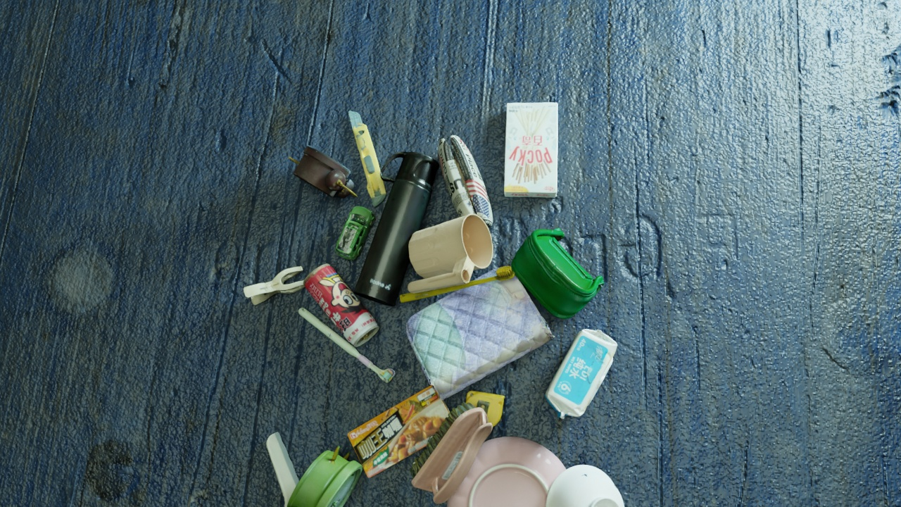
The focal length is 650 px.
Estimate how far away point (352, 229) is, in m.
1.03
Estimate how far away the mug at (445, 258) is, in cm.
97.4
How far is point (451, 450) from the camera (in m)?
0.90
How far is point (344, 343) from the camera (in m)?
1.01
